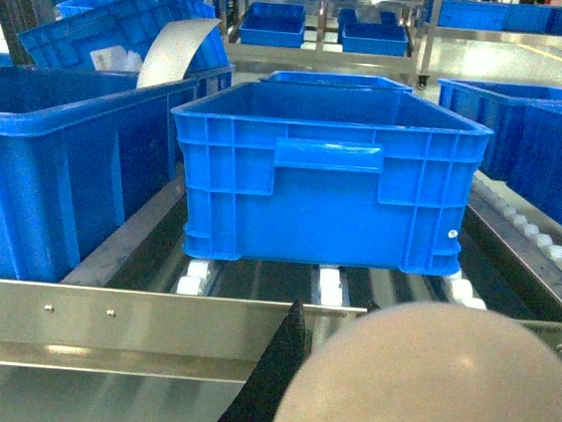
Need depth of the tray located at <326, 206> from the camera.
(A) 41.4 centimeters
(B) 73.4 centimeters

(A) 41.4 centimeters

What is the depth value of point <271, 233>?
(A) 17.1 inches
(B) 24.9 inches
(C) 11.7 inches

(A) 17.1 inches

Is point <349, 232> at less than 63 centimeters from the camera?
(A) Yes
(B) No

(A) Yes

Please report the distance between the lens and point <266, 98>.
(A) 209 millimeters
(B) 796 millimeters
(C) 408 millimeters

(B) 796 millimeters

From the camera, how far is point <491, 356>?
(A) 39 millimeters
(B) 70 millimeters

(B) 70 millimeters

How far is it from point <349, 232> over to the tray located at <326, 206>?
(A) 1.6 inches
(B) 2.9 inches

(A) 1.6 inches

